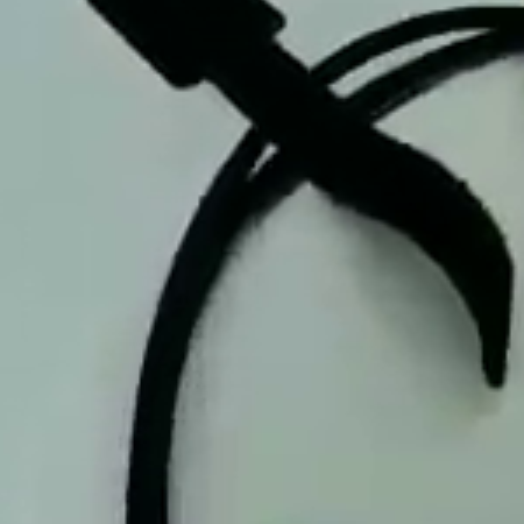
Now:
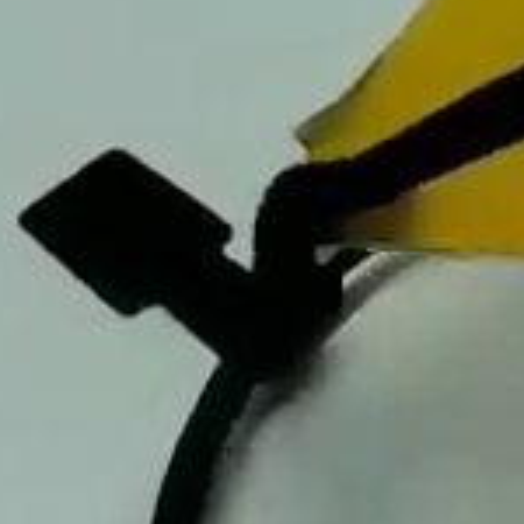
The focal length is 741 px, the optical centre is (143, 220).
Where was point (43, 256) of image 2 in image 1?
[108, 32]
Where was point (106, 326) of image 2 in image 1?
[161, 96]
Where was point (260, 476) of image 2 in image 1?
[283, 245]
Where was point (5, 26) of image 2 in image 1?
out of view
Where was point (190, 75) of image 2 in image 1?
out of view
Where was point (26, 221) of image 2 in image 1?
out of view
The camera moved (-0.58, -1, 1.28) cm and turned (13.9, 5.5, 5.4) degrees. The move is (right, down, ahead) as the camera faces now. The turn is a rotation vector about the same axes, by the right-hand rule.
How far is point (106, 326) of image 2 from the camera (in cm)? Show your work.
In image 1: (161, 96)
Lens distortion: small
With the camera's turn undone = (161, 96) rotated by (-13.9, -5.5, -5.4) degrees = (87, 279)
Parallax in y = 279 - 326 = -47 px
Pixels from centre = 279 - 220 = 59 px
Depth = (focal length × move down - pixels from centre × move ahead) / parallax = (741 × (-1) - 59 × 1.28) / (-47) = (-741 - 75.52) / (-47) = -816.52 / (-47) = 17.4 cm
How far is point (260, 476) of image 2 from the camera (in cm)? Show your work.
In image 1: (283, 245)
Lens distortion: too large to triangulate
Depth ≈ 13.8 cm
